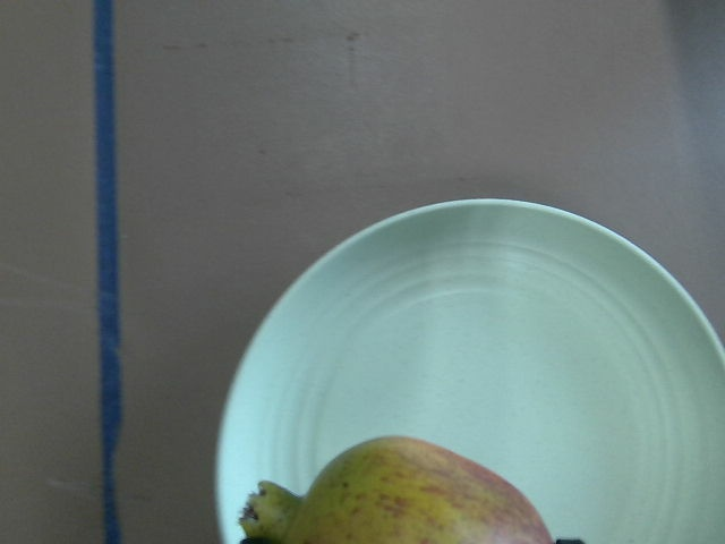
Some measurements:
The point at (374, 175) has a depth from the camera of 10.4 inches.
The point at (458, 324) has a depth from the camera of 9.9 inches.
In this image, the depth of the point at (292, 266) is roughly 10.1 inches.
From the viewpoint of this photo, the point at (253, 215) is 10.2 inches away.
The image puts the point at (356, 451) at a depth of 5.7 inches.
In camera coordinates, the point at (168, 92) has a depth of 10.4 inches.
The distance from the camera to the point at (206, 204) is 10.2 inches.
